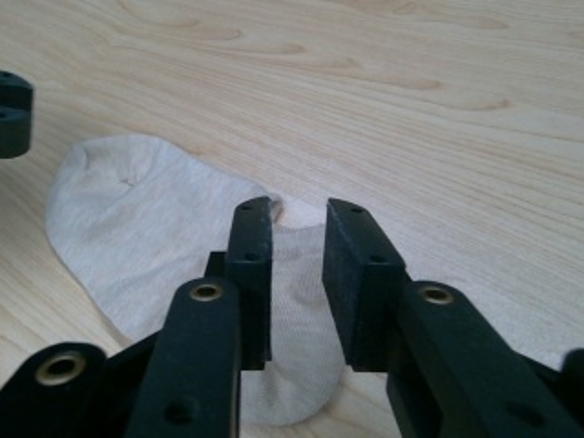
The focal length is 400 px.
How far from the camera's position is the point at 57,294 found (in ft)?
0.567

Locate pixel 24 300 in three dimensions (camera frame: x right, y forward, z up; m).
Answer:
(-0.123, 0.174, -0.037)

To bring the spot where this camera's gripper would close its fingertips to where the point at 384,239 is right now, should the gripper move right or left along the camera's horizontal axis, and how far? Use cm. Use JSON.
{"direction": "right", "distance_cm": 1.7}

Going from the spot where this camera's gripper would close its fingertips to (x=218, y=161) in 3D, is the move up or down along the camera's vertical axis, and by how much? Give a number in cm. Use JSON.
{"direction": "up", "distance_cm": 3.6}

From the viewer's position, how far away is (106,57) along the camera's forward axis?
0.274m

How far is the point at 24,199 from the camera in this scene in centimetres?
21.0

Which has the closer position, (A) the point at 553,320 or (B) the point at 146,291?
(A) the point at 553,320

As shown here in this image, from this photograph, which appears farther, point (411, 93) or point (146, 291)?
point (411, 93)

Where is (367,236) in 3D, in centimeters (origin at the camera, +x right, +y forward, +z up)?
(1.6, 8.4, -0.4)

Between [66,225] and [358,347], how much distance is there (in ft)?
0.571

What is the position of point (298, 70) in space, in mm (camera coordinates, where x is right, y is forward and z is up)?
(3, 231, 87)

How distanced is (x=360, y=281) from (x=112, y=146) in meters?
0.191

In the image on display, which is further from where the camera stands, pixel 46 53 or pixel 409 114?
pixel 46 53

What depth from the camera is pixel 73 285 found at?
0.572 ft

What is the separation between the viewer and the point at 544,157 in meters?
0.173

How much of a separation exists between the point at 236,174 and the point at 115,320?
8.6cm

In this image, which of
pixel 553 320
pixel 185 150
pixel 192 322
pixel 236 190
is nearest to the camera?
pixel 192 322

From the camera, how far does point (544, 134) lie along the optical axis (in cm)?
18.0

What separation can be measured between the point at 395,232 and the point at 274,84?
0.380ft

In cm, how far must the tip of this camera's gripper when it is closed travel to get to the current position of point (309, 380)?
5.6

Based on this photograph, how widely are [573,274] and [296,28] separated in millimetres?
203

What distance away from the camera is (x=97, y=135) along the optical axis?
0.229m

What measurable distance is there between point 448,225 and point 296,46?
148mm

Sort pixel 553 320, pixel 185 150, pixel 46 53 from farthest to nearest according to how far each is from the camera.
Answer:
pixel 46 53 → pixel 185 150 → pixel 553 320

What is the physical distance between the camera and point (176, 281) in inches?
6.57

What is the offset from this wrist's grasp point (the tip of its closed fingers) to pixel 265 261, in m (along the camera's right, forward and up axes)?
(-0.006, -0.036, -0.002)

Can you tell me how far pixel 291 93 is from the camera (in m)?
0.220
